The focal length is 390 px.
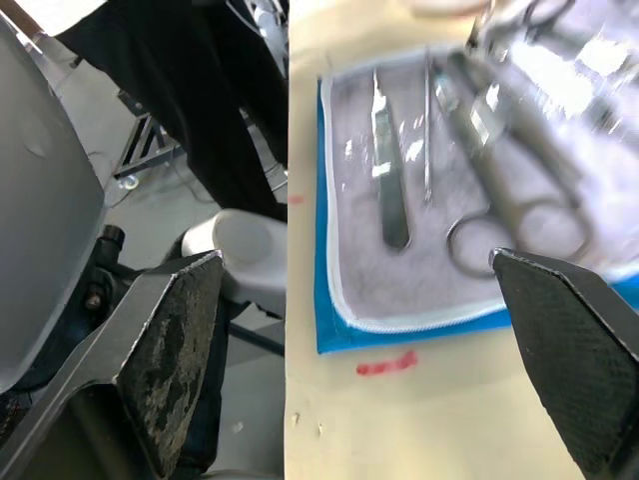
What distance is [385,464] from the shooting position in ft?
0.368

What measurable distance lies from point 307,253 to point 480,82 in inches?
4.81

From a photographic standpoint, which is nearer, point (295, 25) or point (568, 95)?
point (568, 95)

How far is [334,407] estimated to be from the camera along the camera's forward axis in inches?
5.00

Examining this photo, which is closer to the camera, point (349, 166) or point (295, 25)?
point (349, 166)

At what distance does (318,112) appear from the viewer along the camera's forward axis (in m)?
0.236

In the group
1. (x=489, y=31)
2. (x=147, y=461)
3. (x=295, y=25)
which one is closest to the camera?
(x=147, y=461)

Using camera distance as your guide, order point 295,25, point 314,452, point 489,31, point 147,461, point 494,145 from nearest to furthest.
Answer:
point 147,461 → point 314,452 → point 494,145 → point 489,31 → point 295,25

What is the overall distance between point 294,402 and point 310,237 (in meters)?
0.071

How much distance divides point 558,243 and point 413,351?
0.198 feet

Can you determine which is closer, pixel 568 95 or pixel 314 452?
pixel 314 452

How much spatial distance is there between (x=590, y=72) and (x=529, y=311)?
0.144 metres

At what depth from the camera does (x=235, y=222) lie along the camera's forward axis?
39.5 centimetres

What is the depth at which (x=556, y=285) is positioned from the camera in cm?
7.3

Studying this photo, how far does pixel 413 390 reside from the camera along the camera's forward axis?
12.1 cm

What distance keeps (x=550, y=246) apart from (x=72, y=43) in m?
0.813

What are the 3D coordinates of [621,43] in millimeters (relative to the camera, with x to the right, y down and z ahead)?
(135, -86, 173)

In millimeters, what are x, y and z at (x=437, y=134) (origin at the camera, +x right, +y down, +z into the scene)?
(55, -48, 183)

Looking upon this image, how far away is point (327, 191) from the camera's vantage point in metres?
0.189

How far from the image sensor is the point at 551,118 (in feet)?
0.531

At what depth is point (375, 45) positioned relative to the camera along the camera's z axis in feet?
0.871

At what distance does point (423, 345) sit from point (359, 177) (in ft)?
0.288

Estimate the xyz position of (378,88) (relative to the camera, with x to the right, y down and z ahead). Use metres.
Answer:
(0.034, -0.086, 0.227)
